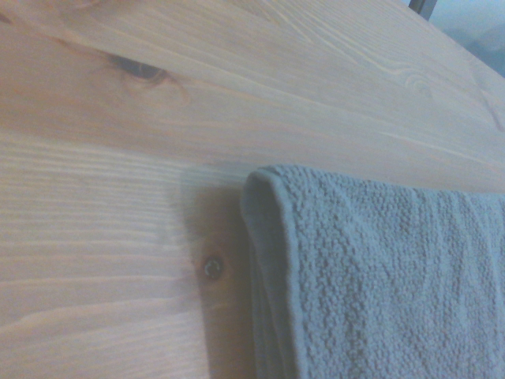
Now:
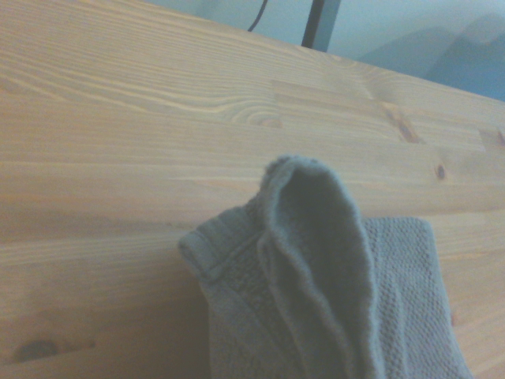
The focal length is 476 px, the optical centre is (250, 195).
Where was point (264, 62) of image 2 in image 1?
[415, 35]
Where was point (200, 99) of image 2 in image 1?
[385, 60]
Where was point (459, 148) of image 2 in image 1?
out of view
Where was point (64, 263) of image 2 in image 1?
hidden
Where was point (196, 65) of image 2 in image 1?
[379, 27]
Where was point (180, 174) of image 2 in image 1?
[382, 128]
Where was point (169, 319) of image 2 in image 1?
hidden
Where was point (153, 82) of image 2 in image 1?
[358, 37]
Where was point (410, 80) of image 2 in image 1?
[492, 73]
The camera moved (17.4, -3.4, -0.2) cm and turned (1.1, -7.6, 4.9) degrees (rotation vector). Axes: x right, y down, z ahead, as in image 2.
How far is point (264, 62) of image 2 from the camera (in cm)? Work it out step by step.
Same point in image 1: (415, 35)
Lens distortion: small
Without the rotation = (415, 35) rotated by (-1.1, 7.6, -4.9) degrees = (473, 20)
Shift in x = 473 - 264 = 209 px
Pixels from centre = 473 - 250 = 223 px
Depth = (focal length * move right - pixels from centre * move ahead) / shift = (476 * 17.4 - 223 * (-0.2)) / 209 = (8282.4 - (-44.6)) / 209 = 8327 / 209 = 39.8 cm
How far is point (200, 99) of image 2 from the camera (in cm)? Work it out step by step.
Same point in image 1: (385, 60)
Lens distortion: small
Without the rotation = (385, 60) rotated by (-1.1, 7.6, -4.9) degrees = (443, 50)
Shift in x = 443 - 200 = 243 px
Pixels from centre = 443 - 250 = 193 px
Depth = (focal length * move right - pixels from centre * move ahead) / shift = (476 * 17.4 - 193 * (-0.2)) / 243 = (8282.4 - (-38.6)) / 243 = 8321 / 243 = 34.2 cm
